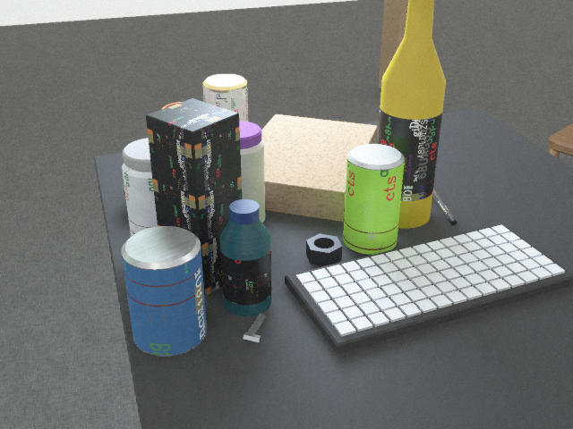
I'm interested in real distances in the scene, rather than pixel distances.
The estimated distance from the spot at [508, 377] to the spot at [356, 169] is 28 cm.
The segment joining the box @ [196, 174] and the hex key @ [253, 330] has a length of 17 cm.
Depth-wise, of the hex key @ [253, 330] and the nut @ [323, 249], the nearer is the hex key.
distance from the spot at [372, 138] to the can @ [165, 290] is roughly 52 cm
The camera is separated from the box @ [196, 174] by 68 cm.
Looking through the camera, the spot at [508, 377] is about 65 cm away.
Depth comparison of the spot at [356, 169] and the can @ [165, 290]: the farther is the spot at [356, 169].
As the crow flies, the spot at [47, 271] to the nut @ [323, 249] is 161 cm.
